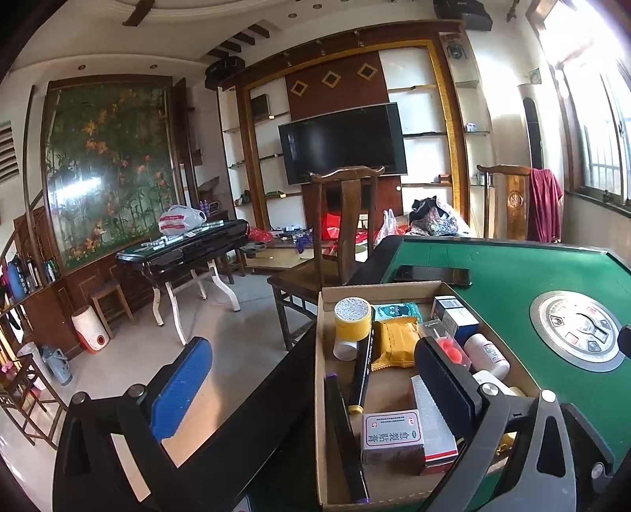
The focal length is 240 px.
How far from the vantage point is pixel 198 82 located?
8.031ft

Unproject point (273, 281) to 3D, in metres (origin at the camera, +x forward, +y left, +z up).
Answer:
(1.216, 0.201, -0.075)

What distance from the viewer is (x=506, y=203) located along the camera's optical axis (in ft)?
3.171

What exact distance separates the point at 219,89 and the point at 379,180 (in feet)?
7.446

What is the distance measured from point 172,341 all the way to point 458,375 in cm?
191.4

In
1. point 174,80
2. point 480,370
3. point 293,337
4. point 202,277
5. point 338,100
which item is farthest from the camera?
point 174,80

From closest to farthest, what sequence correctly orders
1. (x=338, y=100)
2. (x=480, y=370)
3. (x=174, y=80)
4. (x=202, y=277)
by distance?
(x=480, y=370)
(x=202, y=277)
(x=338, y=100)
(x=174, y=80)

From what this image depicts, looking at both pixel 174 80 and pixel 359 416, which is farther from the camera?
pixel 174 80

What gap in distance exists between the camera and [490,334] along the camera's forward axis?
215 millimetres

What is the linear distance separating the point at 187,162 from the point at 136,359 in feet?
8.349

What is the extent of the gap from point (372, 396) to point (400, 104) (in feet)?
7.680

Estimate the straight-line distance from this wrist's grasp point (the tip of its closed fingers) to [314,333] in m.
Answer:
0.211

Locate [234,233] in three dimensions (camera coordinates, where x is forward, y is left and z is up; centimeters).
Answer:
(163.2, 54.6, 23.3)

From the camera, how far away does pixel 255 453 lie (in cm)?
16.5

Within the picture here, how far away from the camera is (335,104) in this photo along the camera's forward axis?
6.502 ft

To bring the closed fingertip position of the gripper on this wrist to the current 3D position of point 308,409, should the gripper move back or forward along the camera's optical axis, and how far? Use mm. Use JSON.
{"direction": "forward", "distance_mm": 81}

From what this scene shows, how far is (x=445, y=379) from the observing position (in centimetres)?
7.3

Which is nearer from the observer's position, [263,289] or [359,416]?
[359,416]

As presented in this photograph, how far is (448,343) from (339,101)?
2.423m

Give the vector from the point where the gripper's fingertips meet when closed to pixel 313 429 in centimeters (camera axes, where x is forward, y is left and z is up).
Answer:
(5.8, -0.1, -11.5)

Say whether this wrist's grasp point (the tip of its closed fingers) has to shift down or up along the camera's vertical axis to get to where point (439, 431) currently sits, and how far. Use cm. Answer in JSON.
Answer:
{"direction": "down", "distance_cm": 8.7}

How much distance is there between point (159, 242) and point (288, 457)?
5.426ft

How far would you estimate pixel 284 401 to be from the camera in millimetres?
224

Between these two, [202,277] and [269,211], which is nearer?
[202,277]

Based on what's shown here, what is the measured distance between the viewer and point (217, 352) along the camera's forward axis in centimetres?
141.9

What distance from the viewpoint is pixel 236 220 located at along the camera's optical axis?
1.730 m

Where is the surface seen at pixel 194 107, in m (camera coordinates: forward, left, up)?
(2.652, 1.710, 2.305)
